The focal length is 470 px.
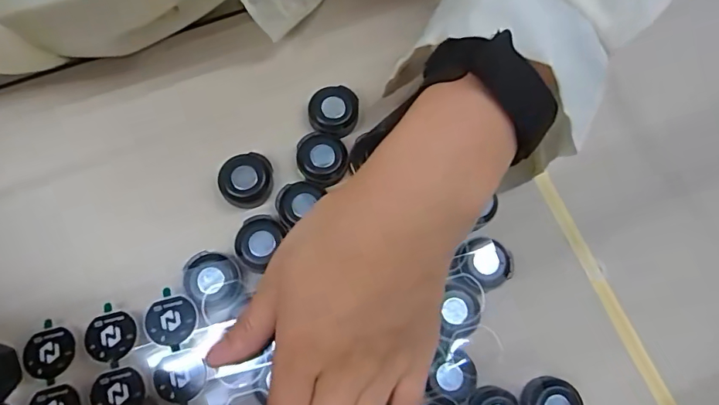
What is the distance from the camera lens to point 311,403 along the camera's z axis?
20.3 centimetres

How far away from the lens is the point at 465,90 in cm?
18.6

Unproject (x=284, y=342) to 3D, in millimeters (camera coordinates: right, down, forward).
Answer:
(-32, 60, 202)

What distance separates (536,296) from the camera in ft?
0.942

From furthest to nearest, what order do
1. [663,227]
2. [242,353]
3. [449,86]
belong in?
[663,227]
[242,353]
[449,86]

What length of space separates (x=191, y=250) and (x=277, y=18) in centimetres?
14.4

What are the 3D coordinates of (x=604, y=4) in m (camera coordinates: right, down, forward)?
(0.105, -0.084, 0.199)

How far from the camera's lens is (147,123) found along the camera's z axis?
0.276 meters

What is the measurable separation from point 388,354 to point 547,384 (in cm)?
9.4

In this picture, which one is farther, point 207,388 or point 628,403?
point 628,403

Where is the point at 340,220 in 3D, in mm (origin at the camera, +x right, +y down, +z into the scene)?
(-8, 7, 192)

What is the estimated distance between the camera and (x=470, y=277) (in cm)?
25.2

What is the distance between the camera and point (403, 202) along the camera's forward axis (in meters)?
0.180

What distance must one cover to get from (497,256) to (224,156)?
16.8 cm

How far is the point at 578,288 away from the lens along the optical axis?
0.272m

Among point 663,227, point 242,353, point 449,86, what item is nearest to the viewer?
point 449,86

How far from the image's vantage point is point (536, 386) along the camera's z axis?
238mm

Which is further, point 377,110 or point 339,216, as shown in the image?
point 377,110

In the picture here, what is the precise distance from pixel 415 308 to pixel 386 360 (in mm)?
27

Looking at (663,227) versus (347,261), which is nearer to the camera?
(347,261)

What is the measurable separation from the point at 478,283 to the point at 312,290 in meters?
0.099

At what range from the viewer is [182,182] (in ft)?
0.922
